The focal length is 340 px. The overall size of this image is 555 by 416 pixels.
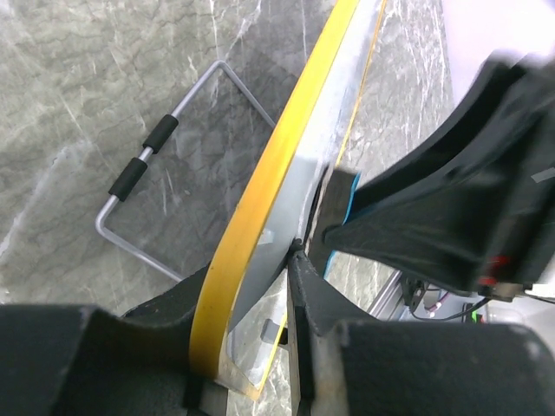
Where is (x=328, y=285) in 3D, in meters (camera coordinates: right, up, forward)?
(0.015, -0.022, 0.097)

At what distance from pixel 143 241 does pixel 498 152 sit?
0.647 feet

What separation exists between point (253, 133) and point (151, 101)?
3.51 inches

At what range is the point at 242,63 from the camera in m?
0.27

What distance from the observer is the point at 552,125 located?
0.12 metres

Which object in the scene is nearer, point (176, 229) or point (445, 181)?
point (445, 181)

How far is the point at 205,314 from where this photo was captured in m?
0.07

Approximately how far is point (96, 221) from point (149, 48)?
11.3 cm

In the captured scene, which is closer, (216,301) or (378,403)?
(378,403)

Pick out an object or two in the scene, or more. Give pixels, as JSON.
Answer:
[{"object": "wire stand", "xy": [127, 178]}]

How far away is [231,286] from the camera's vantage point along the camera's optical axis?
0.07 meters

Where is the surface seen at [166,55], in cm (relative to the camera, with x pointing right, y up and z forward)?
(-7.2, 10.3, 22.3)

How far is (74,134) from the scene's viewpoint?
7.35 inches

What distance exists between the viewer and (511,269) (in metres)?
0.16

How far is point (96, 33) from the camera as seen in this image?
0.19 m

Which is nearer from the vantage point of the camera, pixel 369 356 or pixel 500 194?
pixel 369 356

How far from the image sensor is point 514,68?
0.15 meters

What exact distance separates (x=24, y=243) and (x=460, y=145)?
231 millimetres
